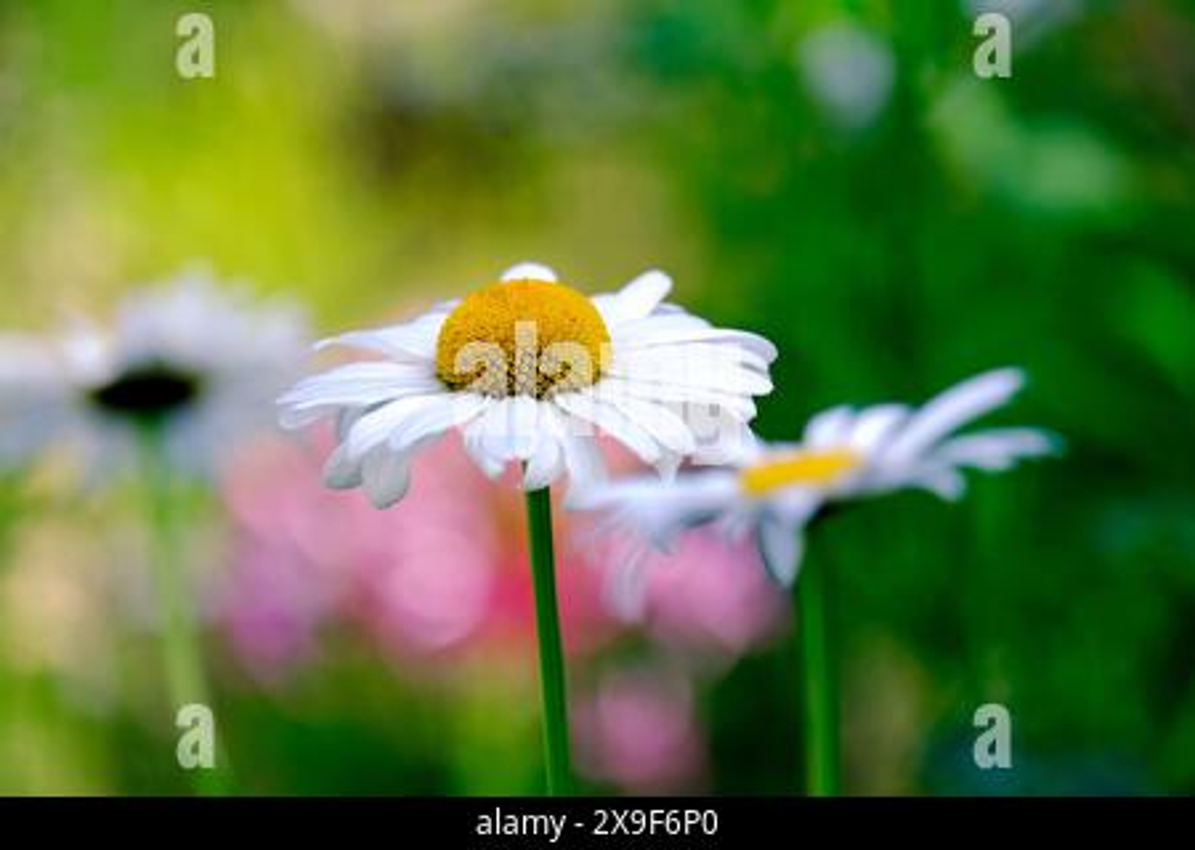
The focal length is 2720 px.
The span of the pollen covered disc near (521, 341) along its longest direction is 2 centimetres.
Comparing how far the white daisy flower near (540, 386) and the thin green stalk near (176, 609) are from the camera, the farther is the thin green stalk.
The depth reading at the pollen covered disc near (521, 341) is 36 centimetres.
